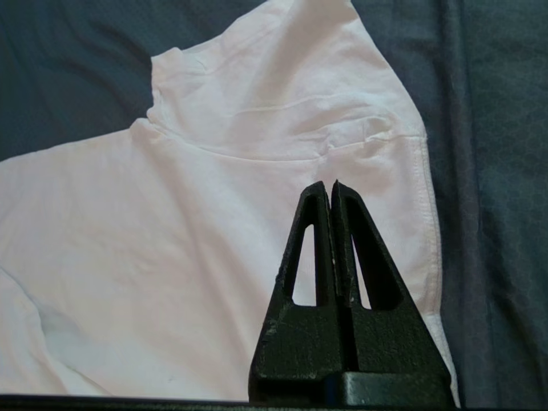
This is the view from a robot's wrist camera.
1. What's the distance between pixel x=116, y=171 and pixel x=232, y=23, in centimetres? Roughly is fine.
18
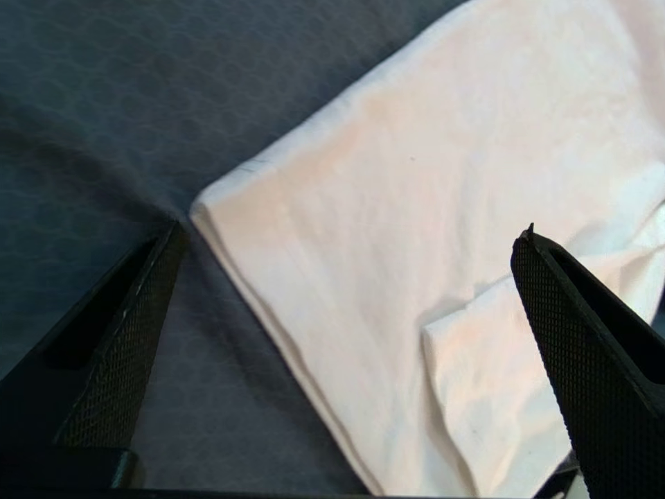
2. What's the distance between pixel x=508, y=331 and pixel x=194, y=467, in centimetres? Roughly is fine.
18
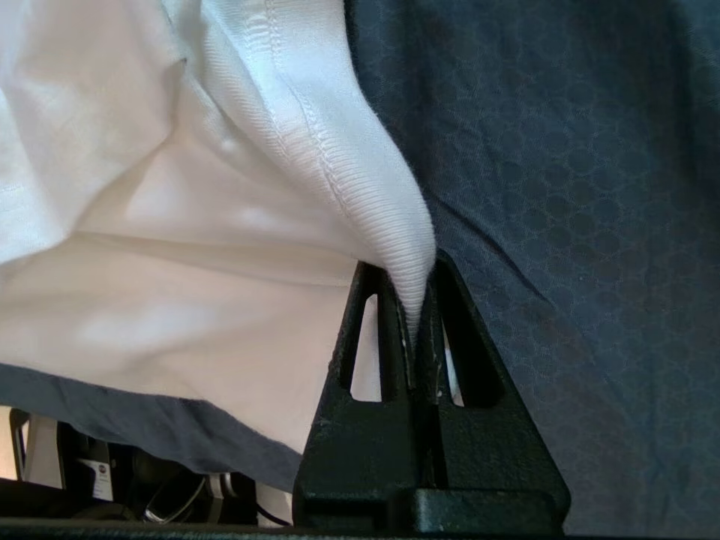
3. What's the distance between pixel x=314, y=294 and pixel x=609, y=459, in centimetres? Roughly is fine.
11
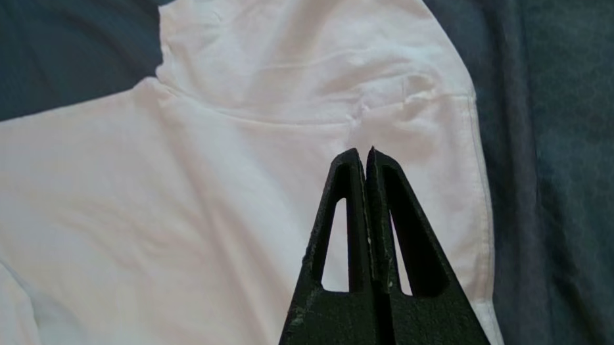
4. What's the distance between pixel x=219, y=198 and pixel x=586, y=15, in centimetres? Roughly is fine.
24
